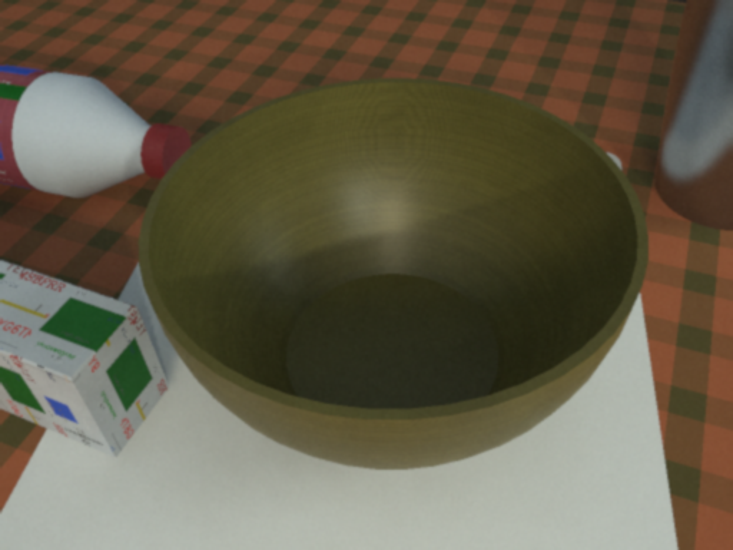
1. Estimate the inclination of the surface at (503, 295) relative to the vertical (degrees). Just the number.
44
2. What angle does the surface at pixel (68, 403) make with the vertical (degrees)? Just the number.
0
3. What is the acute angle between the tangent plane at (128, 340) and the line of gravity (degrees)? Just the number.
0
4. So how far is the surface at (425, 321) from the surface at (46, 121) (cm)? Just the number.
22.2
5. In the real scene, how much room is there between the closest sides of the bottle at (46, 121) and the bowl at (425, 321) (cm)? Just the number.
7.4
